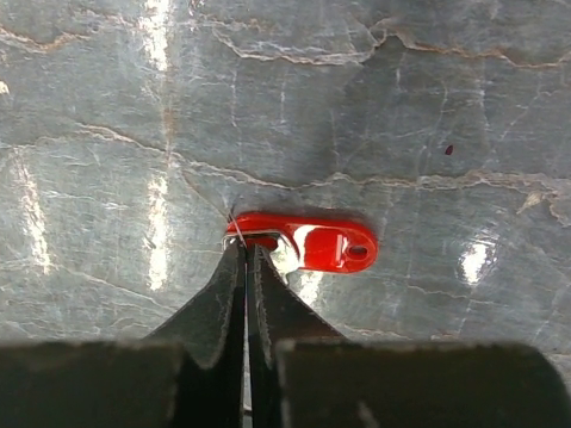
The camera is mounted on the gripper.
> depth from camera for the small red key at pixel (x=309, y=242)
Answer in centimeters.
14.9cm.
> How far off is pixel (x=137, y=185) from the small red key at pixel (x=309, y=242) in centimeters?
5.8cm.
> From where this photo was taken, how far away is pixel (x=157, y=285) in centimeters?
17.8cm.
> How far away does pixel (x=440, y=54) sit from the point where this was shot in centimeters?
11.0cm.
